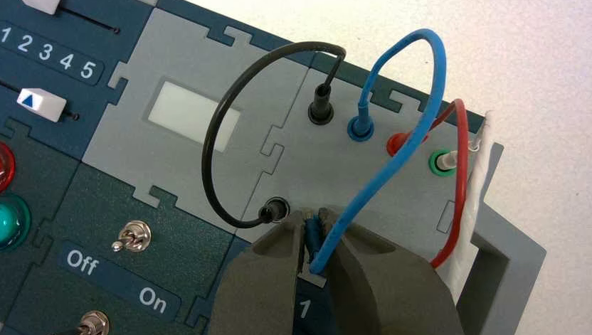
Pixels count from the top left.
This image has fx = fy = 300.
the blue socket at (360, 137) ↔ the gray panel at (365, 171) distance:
1.7 cm
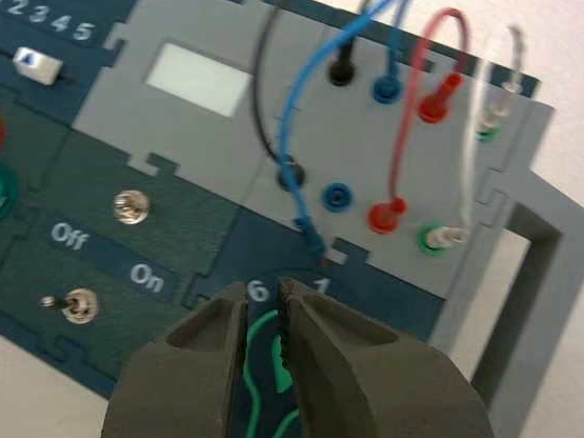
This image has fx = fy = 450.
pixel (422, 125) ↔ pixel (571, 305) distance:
9.7 cm
